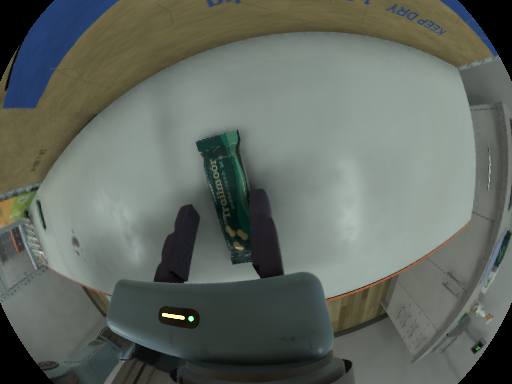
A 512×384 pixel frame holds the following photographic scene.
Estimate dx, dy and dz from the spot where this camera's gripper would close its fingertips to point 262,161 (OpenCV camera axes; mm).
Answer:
(8, -28, 7)

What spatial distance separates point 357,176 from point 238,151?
99 millimetres

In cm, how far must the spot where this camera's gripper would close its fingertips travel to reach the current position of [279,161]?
3.6

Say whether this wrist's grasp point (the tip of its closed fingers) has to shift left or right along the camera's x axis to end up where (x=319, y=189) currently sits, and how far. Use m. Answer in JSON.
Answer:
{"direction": "right", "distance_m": 0.054}

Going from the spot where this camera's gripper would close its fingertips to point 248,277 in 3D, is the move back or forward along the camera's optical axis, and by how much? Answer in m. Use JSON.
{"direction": "forward", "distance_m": 0.031}

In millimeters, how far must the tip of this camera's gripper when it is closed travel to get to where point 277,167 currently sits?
32

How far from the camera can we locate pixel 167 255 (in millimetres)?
85

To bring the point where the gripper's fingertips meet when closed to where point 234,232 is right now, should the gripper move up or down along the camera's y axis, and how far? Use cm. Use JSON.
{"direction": "down", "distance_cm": 2.6}

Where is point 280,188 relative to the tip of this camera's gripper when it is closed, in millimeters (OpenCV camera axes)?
(22, -8, 10)

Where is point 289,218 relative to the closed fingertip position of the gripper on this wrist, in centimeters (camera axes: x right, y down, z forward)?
(3.1, 1.6, 1.5)

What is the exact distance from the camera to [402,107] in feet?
0.34

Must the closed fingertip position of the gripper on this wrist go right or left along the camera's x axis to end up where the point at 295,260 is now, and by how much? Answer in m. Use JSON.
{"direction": "right", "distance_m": 0.040}

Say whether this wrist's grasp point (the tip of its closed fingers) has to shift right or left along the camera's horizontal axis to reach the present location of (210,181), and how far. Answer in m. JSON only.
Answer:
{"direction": "left", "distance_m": 0.029}

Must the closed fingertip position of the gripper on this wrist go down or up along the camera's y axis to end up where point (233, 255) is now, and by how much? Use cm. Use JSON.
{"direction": "down", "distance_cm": 4.9}

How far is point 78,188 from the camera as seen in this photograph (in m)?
0.15

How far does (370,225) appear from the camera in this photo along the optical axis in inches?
5.14

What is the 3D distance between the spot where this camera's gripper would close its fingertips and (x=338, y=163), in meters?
0.07

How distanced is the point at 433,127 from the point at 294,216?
0.20m

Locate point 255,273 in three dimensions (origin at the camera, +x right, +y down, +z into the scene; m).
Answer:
(0.000, 0.078, 0.148)

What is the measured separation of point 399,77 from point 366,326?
2.44m
